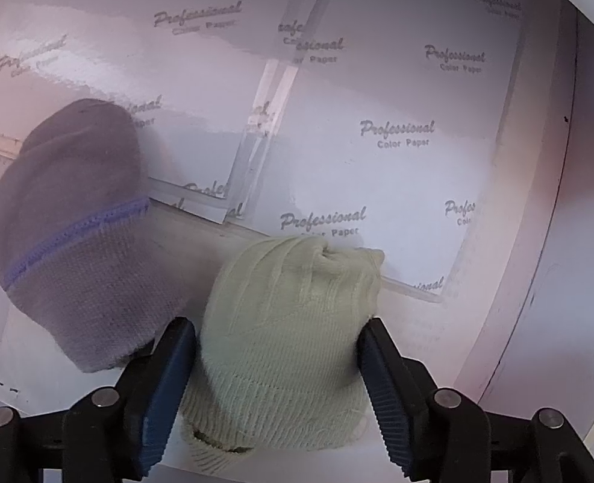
So how far away from us is point x=128, y=458 in this picture?
roughly 0.065 m

Tell me by how much point x=446, y=172 is farther from the camera than point x=41, y=423.
roughly 0.094 m

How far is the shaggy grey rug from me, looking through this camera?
I don't see the shaggy grey rug anywhere in the frame.

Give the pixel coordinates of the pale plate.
There isn't a pale plate in this view.

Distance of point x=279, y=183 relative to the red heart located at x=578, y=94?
There isn't a red heart in this view.

Any idea how far the rolled pale green sock located at x=290, y=337 is from point x=397, y=240?
roughly 0.070 m

